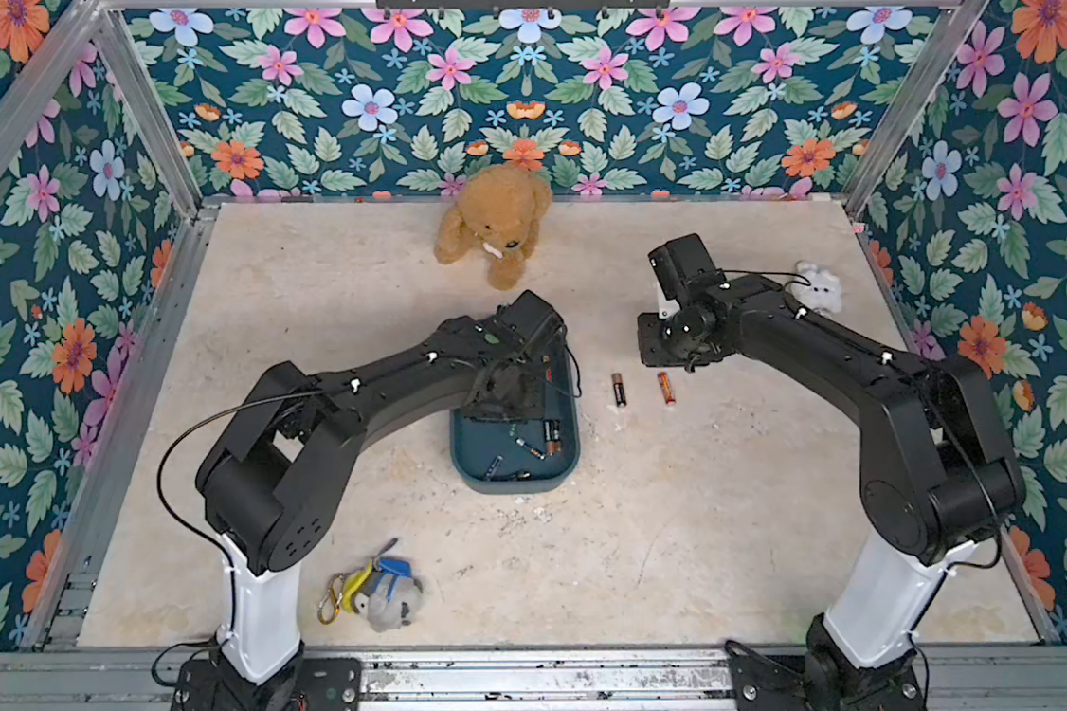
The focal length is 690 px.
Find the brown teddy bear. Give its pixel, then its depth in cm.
(497, 215), 97.8 cm
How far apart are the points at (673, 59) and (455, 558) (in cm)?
77.8
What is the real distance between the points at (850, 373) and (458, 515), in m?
0.52
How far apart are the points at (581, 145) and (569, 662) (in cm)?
77.0
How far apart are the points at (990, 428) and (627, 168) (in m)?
0.78
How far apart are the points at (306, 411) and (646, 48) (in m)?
0.77
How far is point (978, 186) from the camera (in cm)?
96.6
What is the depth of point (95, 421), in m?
1.00
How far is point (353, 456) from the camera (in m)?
0.51
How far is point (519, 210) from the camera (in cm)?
98.1
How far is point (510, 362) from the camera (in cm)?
69.0
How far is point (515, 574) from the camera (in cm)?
84.1
